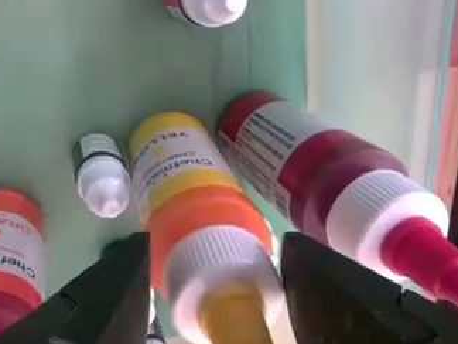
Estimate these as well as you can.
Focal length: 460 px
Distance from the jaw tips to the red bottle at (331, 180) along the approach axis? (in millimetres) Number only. 19
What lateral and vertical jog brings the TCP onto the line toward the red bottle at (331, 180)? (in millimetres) right by 28, then up by 13
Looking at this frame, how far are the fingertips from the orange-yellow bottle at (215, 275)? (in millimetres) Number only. 17
